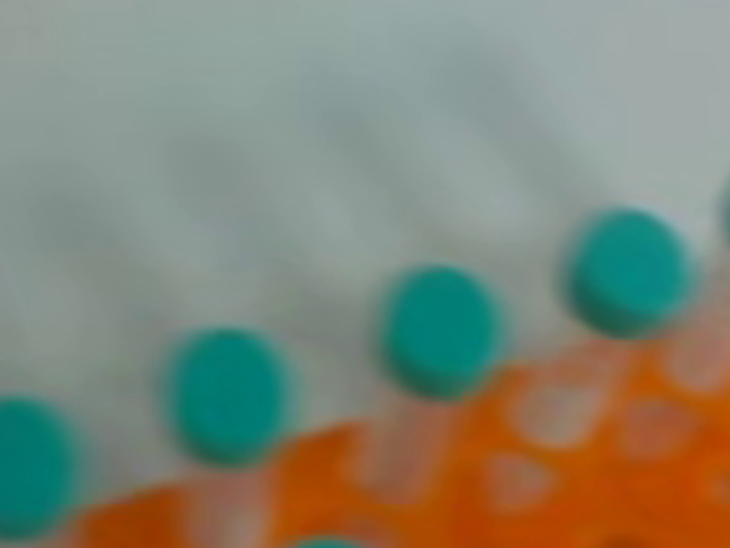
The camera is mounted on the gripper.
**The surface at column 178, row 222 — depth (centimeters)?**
37.9

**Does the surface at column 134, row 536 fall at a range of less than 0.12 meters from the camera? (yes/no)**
No

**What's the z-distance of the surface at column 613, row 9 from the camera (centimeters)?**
42.7

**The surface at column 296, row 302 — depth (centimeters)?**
37.1

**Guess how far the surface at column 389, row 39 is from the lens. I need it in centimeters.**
41.4

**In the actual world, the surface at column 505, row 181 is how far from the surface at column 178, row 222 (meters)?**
0.083

